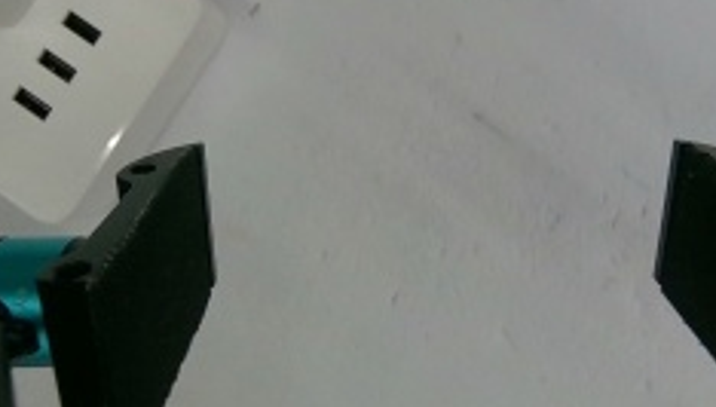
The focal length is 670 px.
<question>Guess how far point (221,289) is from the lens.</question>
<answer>23.4 cm</answer>
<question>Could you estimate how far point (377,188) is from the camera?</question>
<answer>22.8 cm</answer>
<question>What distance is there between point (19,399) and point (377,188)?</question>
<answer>14.7 cm</answer>
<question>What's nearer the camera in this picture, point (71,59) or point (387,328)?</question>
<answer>point (71,59)</answer>
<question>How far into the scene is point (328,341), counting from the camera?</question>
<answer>23.4 cm</answer>
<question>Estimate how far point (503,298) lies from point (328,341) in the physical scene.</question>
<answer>6.1 cm</answer>
